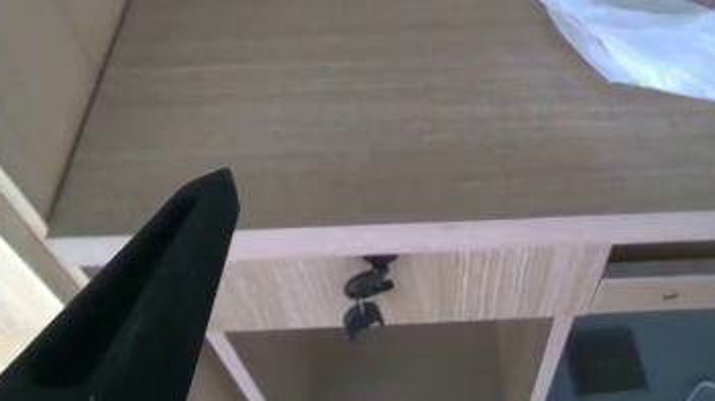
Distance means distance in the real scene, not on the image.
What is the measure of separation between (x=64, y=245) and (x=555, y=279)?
292mm

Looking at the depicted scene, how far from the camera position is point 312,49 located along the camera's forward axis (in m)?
0.452

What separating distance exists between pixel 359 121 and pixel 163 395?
0.323 m

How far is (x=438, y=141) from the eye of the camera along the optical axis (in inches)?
15.51

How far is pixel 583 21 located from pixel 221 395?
19.11 inches

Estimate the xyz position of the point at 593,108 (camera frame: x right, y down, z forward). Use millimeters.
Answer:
(147, -57, 400)

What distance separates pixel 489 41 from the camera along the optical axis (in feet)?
1.459

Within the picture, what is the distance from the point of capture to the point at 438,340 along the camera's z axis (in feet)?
3.031

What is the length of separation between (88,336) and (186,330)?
18 millimetres

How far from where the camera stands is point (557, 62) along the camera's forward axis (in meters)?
0.428

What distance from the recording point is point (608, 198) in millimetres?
358

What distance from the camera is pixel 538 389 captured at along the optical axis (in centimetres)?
63.8

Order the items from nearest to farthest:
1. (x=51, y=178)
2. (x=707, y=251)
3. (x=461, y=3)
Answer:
(x=51, y=178) → (x=707, y=251) → (x=461, y=3)

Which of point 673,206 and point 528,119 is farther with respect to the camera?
point 528,119

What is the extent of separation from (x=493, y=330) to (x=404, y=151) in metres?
0.597

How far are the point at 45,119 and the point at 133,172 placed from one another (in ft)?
0.173

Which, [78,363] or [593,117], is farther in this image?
[593,117]

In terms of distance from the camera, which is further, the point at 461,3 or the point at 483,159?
the point at 461,3

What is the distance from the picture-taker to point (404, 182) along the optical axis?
0.378 m

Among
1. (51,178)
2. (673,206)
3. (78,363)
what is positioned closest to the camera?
(78,363)

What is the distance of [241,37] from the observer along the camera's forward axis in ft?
1.521

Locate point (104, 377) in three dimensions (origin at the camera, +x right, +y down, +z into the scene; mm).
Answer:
(-30, 21, 83)

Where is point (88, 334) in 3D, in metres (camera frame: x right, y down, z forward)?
(-0.034, 0.017, 0.089)
